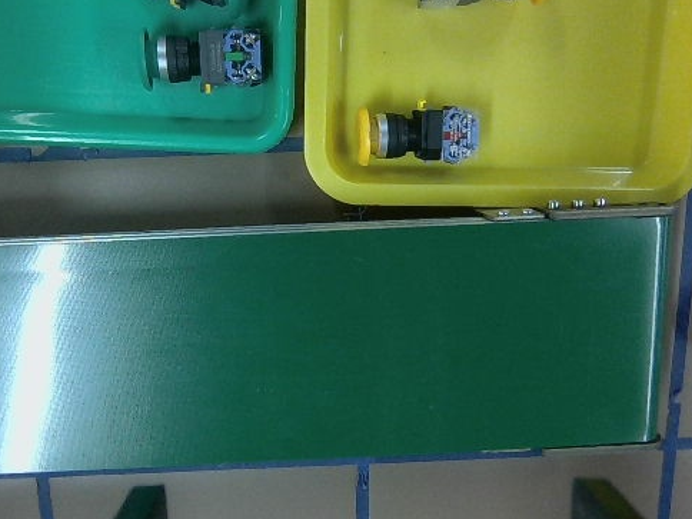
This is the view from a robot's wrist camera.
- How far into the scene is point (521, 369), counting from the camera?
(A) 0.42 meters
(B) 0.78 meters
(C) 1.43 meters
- A
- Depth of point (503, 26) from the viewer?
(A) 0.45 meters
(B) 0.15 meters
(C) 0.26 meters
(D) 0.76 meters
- A
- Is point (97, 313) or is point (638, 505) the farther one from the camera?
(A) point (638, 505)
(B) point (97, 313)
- A
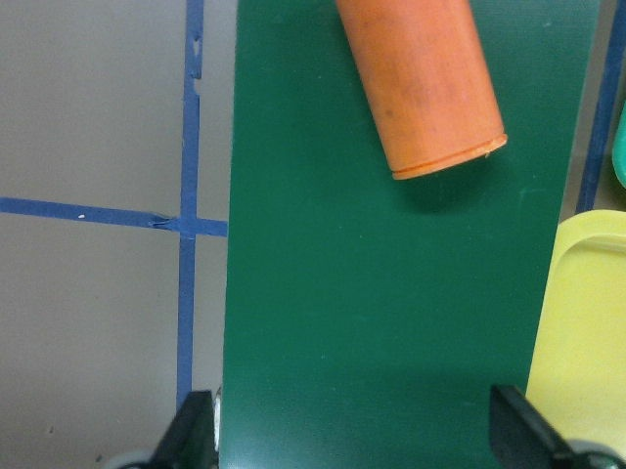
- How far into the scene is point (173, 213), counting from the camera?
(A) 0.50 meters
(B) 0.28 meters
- B
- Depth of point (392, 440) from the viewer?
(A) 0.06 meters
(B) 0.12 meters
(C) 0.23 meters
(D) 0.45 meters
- C
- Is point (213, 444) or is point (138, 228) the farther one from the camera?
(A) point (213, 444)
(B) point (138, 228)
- B
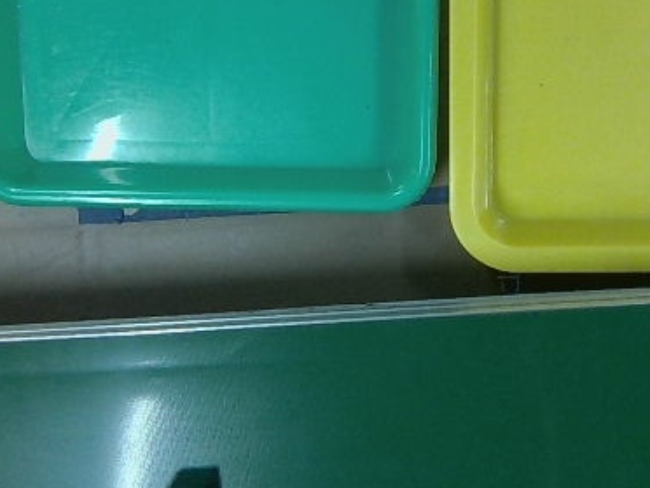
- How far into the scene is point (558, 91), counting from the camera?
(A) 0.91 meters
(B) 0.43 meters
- B
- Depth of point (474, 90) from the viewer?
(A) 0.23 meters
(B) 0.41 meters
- B
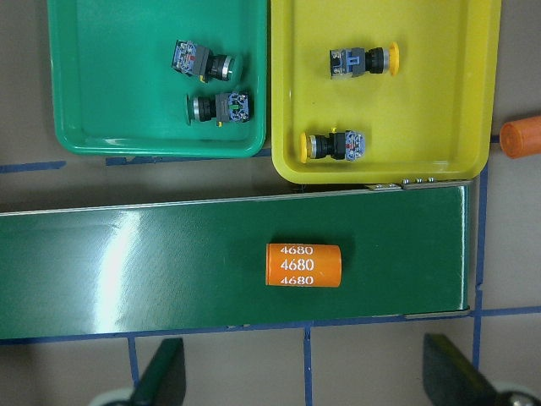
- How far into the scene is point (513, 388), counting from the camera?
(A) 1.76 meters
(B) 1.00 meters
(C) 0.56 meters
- C
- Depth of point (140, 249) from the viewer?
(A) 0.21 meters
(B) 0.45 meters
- B
